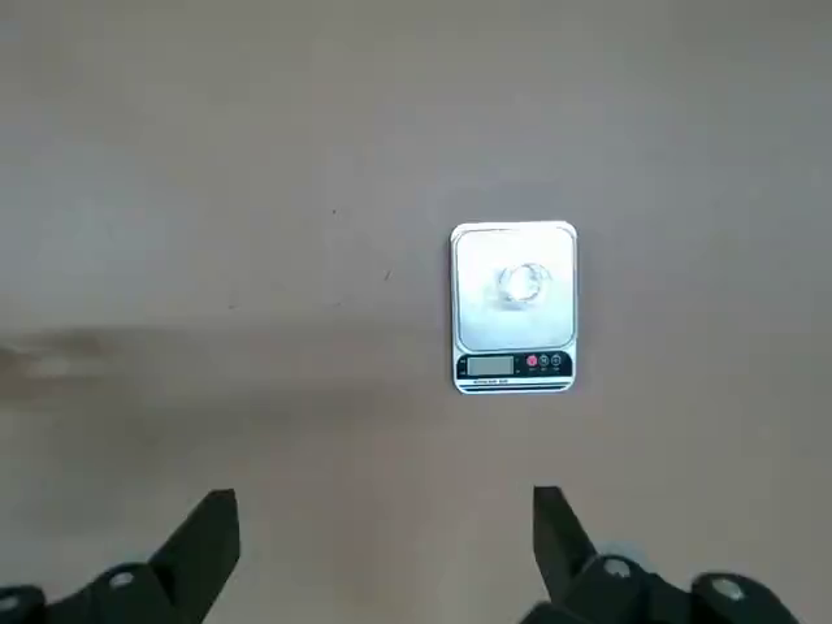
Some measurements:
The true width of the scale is 14.3 centimeters.
